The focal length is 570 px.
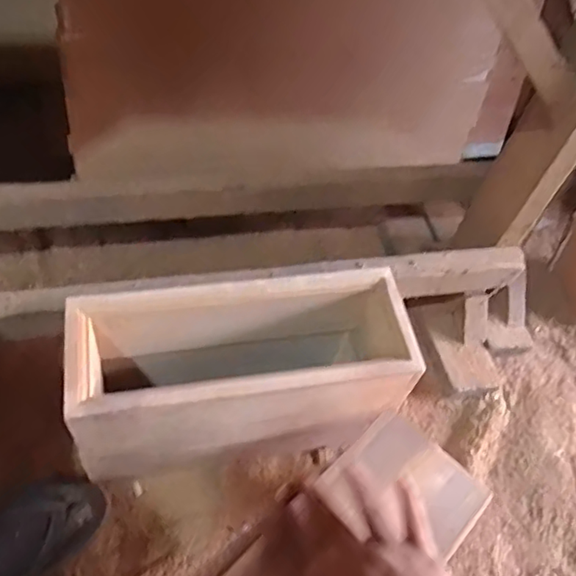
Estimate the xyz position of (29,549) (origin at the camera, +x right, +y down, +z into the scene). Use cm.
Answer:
(-30.2, 30.7, 66.4)

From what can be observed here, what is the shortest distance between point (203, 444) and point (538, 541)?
1.641 feet

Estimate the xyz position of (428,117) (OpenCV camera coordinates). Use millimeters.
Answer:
(249, -301, 1005)

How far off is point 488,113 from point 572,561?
29.11 inches

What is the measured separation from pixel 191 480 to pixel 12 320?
32.3 centimetres

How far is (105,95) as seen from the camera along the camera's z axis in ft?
2.801

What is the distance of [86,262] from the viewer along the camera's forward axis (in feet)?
3.351

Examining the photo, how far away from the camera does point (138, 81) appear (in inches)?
33.96

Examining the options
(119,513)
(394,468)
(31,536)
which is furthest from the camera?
(119,513)

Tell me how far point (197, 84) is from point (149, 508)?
63.8 centimetres

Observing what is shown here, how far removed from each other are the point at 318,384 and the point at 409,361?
0.360 ft

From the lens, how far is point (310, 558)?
1.527 feet

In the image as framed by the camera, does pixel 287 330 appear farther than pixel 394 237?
No

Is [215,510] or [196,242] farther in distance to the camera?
[196,242]

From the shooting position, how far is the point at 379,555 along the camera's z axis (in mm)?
436

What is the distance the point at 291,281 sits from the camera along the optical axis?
701mm

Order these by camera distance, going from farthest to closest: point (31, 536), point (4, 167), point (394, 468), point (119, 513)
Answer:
point (4, 167) → point (119, 513) → point (31, 536) → point (394, 468)

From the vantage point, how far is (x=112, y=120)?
885 mm

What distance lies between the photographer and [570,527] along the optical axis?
2.684 feet

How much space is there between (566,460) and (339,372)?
0.469 metres

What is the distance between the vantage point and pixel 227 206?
2.858ft

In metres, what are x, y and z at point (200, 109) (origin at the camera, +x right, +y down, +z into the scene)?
(-0.143, -0.294, 0.932)
